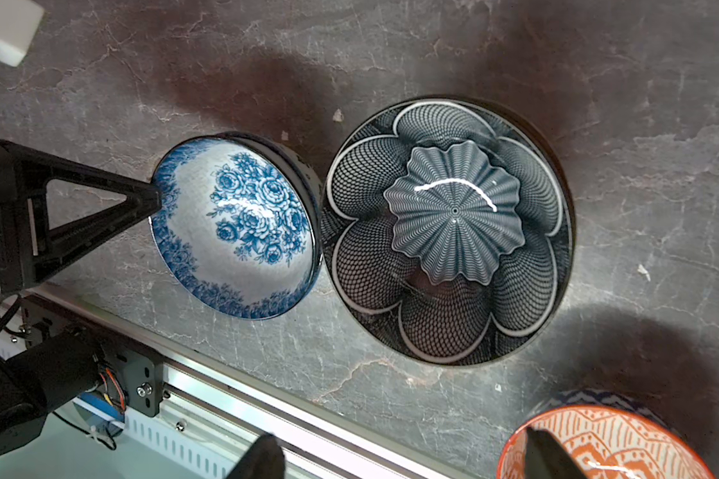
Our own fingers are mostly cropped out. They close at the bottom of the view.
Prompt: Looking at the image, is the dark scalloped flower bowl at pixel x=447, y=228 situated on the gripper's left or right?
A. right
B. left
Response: A. right

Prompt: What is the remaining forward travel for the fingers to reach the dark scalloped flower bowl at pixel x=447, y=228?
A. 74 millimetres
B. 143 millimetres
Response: B. 143 millimetres

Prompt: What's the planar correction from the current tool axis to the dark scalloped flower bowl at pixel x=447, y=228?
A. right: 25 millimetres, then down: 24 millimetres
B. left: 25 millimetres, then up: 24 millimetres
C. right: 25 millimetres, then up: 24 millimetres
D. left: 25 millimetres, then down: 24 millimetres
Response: A. right: 25 millimetres, then down: 24 millimetres

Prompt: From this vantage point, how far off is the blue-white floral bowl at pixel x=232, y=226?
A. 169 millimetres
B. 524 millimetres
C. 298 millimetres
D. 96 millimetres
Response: C. 298 millimetres

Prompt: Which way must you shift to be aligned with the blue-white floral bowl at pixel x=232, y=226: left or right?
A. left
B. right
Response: A. left

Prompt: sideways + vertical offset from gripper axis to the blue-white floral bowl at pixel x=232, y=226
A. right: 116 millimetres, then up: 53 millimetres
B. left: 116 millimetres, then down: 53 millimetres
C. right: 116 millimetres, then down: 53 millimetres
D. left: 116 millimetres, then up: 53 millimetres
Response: B. left: 116 millimetres, then down: 53 millimetres

